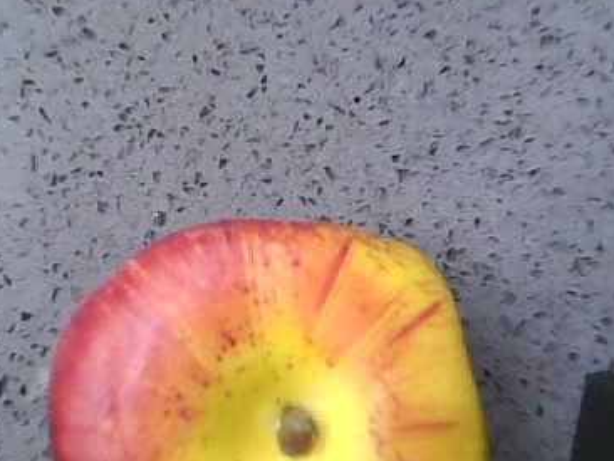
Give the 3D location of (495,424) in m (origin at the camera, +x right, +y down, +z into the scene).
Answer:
(0.041, 0.042, 0.180)

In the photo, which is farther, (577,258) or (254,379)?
(577,258)

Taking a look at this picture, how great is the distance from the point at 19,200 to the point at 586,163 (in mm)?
126

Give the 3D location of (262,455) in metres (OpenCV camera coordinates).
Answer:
(-0.006, 0.032, 0.116)

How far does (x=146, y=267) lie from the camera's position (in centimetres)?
12.1

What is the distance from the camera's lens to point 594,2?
19.4cm

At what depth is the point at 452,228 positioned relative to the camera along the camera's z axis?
0.185 metres

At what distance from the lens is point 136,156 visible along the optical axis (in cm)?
18.0

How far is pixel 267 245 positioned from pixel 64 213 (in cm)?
7.4

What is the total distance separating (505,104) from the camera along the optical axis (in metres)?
0.189

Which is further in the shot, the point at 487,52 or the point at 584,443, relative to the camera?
the point at 487,52

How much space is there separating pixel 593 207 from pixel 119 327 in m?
0.117

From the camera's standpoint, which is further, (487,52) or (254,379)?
(487,52)

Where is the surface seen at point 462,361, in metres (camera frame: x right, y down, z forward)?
(0.022, 0.019, 0.120)

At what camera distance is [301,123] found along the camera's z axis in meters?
0.185

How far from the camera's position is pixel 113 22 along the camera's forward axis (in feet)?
0.601

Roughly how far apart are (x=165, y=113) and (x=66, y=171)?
0.082ft

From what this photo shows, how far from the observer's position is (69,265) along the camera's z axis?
176 millimetres

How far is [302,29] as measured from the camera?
187 millimetres

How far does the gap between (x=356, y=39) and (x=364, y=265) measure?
0.083 metres

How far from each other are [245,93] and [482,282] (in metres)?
0.067
